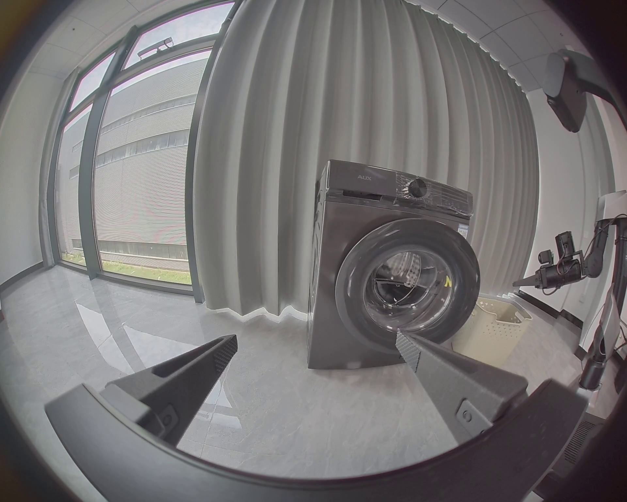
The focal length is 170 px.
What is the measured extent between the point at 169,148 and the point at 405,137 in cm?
158.0

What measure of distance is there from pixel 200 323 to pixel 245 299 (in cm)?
32.3

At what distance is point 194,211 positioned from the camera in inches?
31.52

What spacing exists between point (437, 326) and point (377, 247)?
40.9cm

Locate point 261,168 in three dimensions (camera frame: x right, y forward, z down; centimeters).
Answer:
(-26.5, 82.1, -43.3)

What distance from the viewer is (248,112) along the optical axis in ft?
2.229

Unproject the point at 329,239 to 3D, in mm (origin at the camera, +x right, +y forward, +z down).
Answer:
(51, 513, -35)

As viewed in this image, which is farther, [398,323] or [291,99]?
[291,99]

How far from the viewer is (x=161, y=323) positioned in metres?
0.764

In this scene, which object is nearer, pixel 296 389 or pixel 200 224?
pixel 296 389

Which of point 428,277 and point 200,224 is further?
point 200,224

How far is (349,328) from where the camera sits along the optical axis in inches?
21.93

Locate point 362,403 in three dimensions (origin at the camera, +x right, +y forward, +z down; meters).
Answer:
(0.199, 0.512, 0.601)

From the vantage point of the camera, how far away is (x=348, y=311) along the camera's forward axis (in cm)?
53.8

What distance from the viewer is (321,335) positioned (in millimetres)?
607

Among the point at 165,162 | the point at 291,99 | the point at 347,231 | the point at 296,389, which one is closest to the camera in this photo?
the point at 347,231

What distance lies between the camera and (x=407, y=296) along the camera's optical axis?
0.645 metres

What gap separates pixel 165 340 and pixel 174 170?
1.077 m

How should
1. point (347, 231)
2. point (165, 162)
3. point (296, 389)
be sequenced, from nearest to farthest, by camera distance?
point (347, 231) → point (296, 389) → point (165, 162)

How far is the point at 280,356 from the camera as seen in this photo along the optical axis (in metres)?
0.737

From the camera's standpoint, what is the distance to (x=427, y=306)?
0.606 metres

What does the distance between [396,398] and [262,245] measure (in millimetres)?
985

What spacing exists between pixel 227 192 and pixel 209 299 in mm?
654
